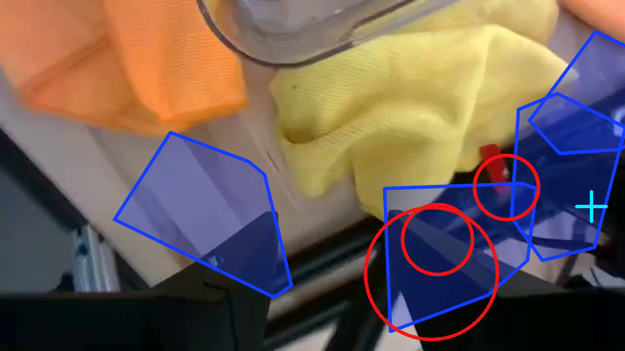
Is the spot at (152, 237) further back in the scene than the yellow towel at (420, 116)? Yes.
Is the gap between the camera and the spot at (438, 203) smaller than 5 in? No.
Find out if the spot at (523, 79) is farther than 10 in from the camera No.
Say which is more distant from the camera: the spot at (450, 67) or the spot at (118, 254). The spot at (118, 254) is further away.
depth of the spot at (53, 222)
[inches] The depth is 9.5 in.
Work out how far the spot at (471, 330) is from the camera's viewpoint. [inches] Maybe 2.5 in.
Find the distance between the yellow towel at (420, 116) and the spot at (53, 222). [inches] I get 10.8 in.
